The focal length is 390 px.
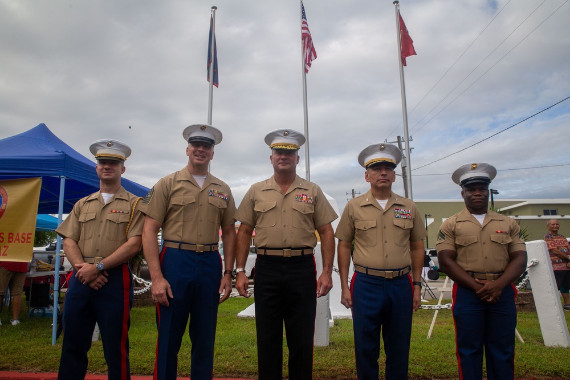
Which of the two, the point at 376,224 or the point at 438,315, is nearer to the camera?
the point at 376,224

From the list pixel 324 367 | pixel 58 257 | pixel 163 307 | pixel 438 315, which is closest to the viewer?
pixel 163 307

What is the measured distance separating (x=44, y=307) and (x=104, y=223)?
5283 mm

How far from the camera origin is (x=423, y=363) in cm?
424

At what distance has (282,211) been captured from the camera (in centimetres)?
314

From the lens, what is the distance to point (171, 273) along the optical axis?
2855 millimetres

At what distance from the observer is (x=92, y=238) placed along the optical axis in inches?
124

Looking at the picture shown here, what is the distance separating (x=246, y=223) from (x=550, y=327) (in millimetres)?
4396

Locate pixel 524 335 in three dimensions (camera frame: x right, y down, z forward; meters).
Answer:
(3.46, 2.10, 5.58)

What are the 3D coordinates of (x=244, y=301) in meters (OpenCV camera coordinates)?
(-1.04, 2.88, 9.98)

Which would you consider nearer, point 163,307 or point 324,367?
point 163,307

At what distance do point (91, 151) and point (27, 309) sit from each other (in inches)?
253

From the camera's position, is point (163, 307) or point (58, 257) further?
point (58, 257)

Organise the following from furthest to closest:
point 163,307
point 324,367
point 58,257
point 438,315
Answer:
1. point 438,315
2. point 58,257
3. point 324,367
4. point 163,307

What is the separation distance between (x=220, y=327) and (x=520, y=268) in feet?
15.2

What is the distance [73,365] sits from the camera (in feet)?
9.54

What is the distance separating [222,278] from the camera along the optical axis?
3.09m

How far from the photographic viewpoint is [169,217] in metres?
3.03

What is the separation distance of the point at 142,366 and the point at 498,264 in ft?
11.9

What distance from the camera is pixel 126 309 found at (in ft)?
9.96

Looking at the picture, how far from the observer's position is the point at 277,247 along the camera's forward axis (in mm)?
3018

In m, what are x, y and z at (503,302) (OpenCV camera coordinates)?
(1.69, 0.87, 2.98)

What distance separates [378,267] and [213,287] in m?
1.29
